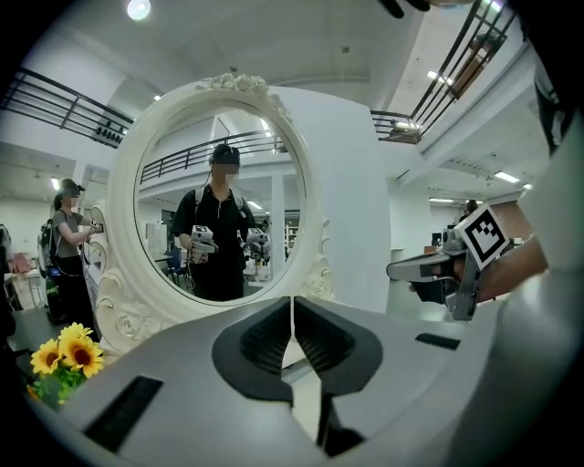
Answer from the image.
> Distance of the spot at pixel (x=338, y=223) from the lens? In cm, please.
71.8
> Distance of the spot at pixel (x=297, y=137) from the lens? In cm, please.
40.1
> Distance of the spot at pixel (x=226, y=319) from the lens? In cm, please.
6.9
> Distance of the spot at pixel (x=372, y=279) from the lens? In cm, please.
69.3
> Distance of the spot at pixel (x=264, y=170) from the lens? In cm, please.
292.1
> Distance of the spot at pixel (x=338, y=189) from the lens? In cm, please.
72.0
